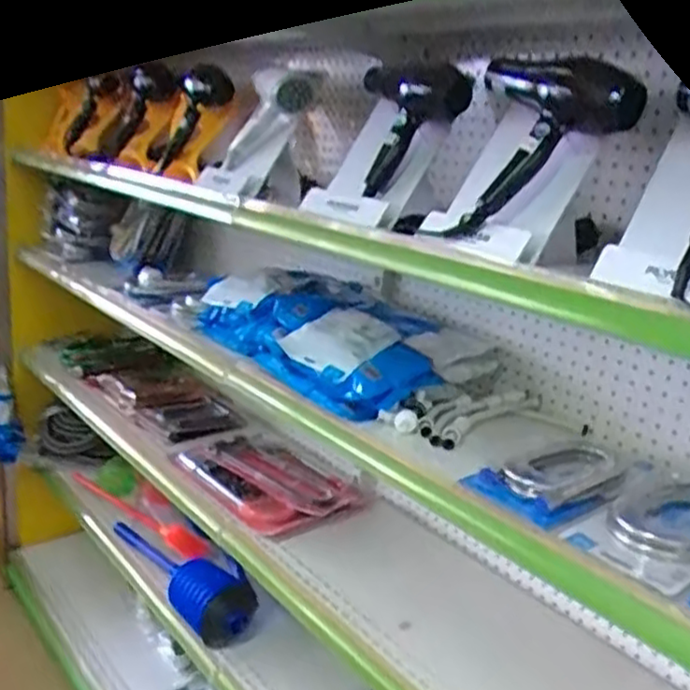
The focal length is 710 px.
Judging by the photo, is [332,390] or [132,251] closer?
[332,390]

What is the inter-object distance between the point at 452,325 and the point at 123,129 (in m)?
1.004

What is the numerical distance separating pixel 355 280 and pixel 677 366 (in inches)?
27.81

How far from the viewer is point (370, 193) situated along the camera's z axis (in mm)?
1091

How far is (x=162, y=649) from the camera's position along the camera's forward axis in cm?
226.2

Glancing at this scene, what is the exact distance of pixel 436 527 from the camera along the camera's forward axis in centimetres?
152.3

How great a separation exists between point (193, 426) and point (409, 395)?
3.527 ft

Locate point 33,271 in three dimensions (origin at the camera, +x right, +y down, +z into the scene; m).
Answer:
(-0.998, -0.235, 2.259)

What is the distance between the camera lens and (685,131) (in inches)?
32.24

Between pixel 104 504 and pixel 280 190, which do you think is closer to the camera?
pixel 280 190

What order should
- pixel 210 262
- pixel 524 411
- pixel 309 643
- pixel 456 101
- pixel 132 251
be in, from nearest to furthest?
pixel 456 101, pixel 524 411, pixel 309 643, pixel 210 262, pixel 132 251

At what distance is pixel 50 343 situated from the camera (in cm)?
255.6

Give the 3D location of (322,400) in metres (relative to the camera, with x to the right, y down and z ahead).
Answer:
(-0.038, 0.092, 1.165)

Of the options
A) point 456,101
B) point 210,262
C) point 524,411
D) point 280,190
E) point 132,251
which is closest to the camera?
point 456,101

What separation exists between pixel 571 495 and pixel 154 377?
1.869m

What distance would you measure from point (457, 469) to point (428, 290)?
50.4 cm

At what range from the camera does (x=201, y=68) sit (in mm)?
1409

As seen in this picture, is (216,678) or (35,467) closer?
(216,678)

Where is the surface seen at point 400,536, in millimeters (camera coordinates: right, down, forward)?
(116, 399, 1474)

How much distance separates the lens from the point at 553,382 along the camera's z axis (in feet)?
4.037

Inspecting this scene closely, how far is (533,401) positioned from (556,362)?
0.303ft

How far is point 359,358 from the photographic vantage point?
1253mm

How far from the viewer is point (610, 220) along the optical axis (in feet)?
3.596
